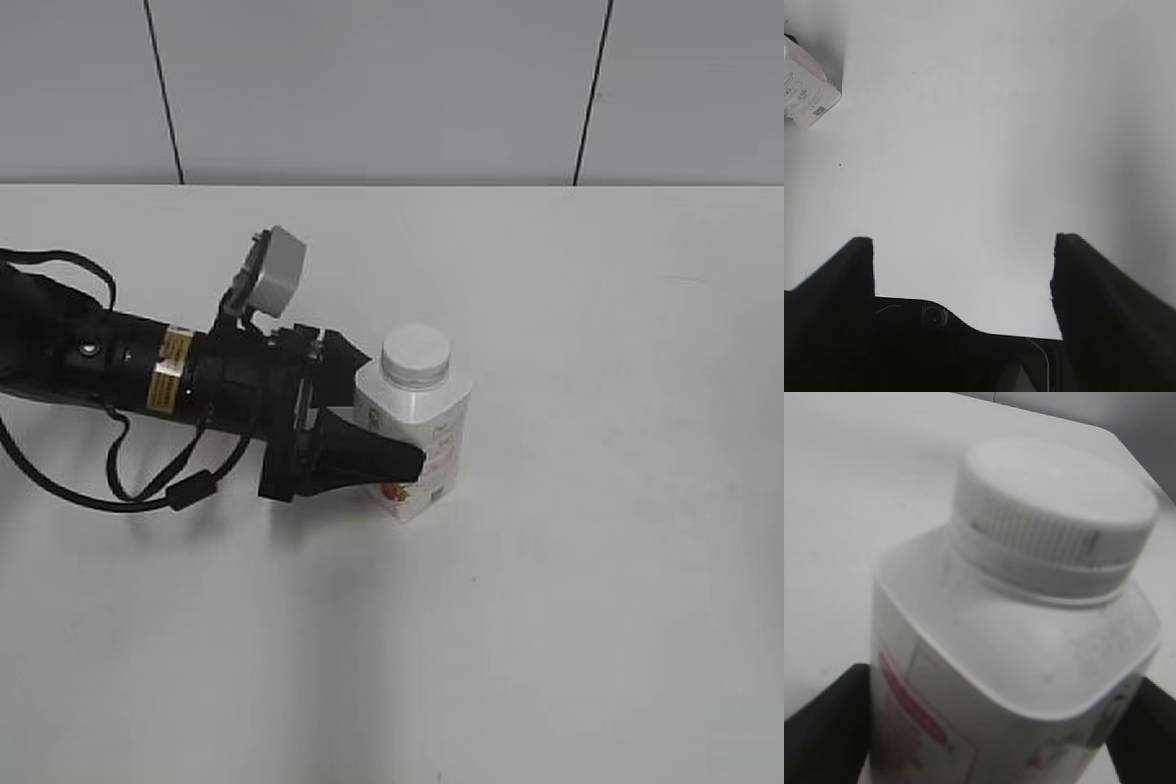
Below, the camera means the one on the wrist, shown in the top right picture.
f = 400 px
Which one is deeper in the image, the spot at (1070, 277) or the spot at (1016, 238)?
spot at (1016, 238)

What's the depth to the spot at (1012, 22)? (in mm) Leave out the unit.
389

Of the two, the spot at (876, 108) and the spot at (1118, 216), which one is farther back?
spot at (876, 108)

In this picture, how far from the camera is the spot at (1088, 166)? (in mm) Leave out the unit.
353

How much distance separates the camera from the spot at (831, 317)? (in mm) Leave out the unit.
87

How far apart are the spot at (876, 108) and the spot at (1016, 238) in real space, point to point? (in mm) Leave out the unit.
194

